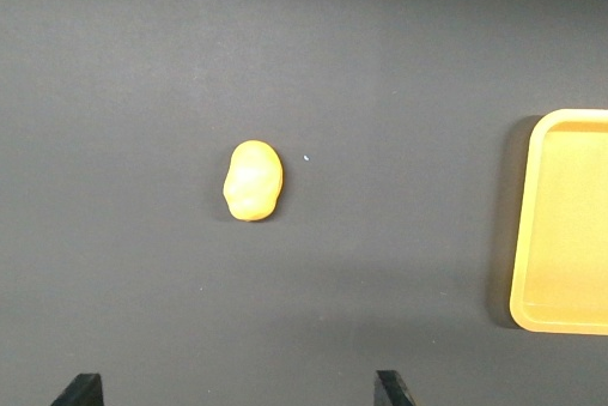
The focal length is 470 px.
[request] At which pixel can you see the tray, and how far away, in millimetres?
[reply] [588, 223], 555 millimetres
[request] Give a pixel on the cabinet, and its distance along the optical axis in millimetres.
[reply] I can't see the cabinet here.
[request] Point to the potato, then give the depth in millimetres.
[reply] [251, 181], 530 millimetres
